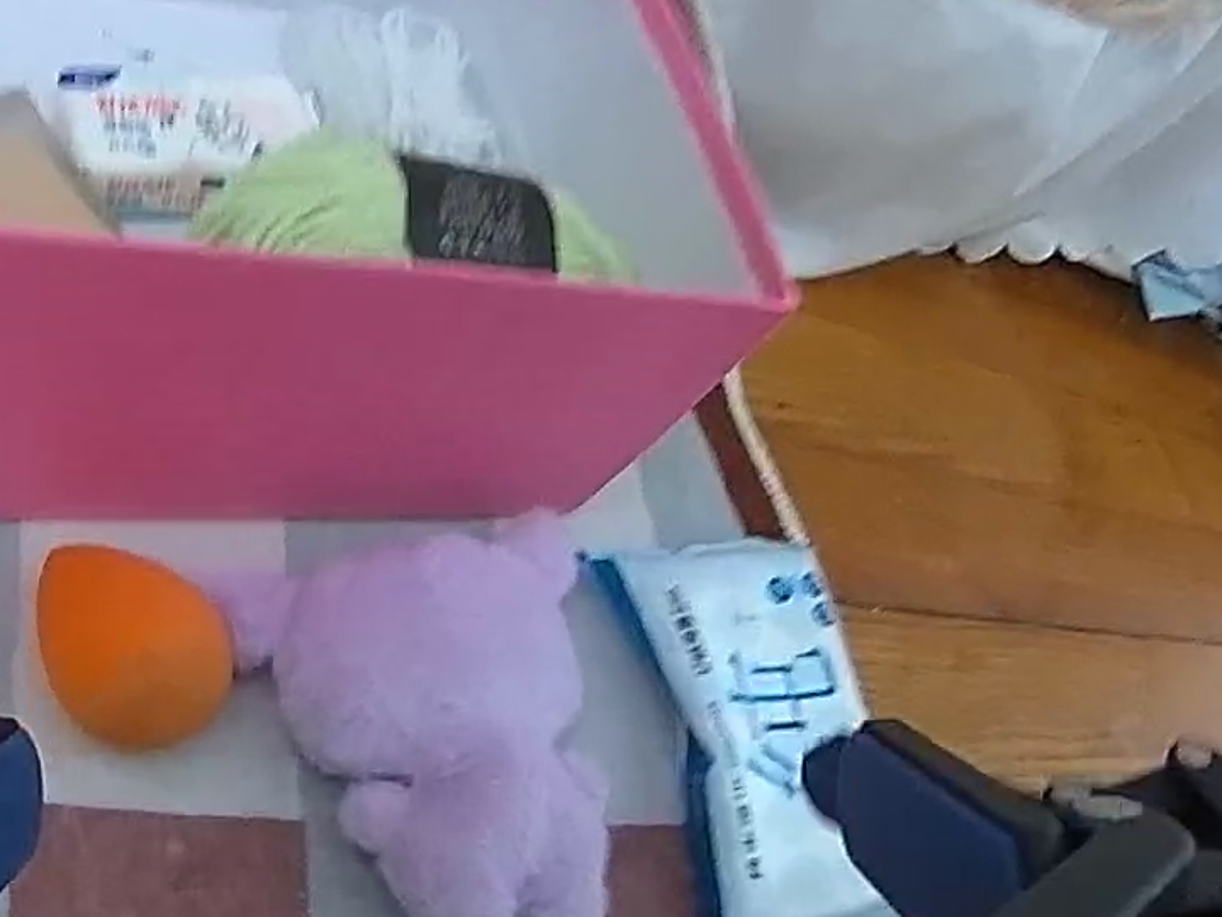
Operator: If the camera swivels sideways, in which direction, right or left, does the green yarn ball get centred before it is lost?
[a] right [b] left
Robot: b
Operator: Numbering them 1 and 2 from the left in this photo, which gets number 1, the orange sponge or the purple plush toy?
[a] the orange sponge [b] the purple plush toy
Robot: a
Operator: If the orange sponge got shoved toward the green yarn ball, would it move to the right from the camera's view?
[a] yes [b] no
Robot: a
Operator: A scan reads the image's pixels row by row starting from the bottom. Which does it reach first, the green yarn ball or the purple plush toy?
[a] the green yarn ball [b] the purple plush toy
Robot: b
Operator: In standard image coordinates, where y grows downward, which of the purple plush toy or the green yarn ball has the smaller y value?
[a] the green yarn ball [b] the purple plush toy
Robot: a
